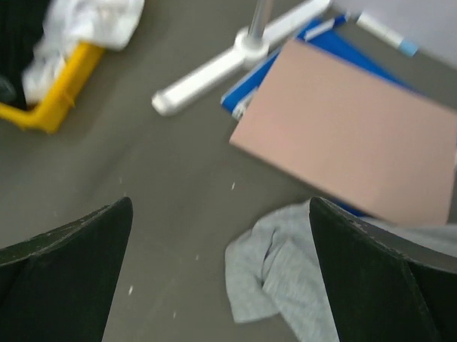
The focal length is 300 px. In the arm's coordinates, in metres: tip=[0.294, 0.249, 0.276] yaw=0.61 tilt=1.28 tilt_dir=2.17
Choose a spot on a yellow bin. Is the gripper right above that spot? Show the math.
Yellow bin: at (45, 117)
Spot straight below the gripper: (209, 257)
Gap right in the picture ≈ -0.220 m
Gap up in the picture ≈ 0.166 m
Picture right, in the arm's axes = (cos(yaw), sin(yaw)) = (cos(0.61), sin(0.61)) = (0.820, 0.573)
Picture up, in the arm's axes = (-sin(yaw), cos(yaw)) = (-0.573, 0.820)
Move = gap right × picture right + gap up × picture up = -0.220 × (0.820, 0.573) + 0.166 × (-0.573, 0.820) = (-0.276, 0.010) m
New position = tip + move = (0.294, 0.249) + (-0.276, 0.010) = (0.018, 0.259) m
Distance to move = √((-0.276)² + 0.010²) = 0.276 m
Lined up (within 0.02 m)? 0.276 ≥ 0.02, so no
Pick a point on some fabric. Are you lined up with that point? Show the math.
Fabric: at (94, 11)
Spot straight below the gripper: (209, 257)
Gap right in the picture ≈ -0.173 m
Gap up in the picture ≈ 0.318 m
Picture right, in the arm's axes = (cos(yaw), sin(yaw)) = (cos(0.61), sin(0.61)) = (0.820, 0.573)
Picture up, in the arm's axes = (-sin(yaw), cos(yaw)) = (-0.573, 0.820)
Move = gap right × picture right + gap up × picture up = -0.173 × (0.820, 0.573) + 0.318 × (-0.573, 0.820) = (-0.324, 0.162) m
New position = tip + move = (0.294, 0.249) + (-0.324, 0.162) = (-0.030, 0.411) m
Distance to move = √((-0.324)² + 0.162²) = 0.362 m
Lined up (within 0.02 m)? 0.362 ≥ 0.02, so no
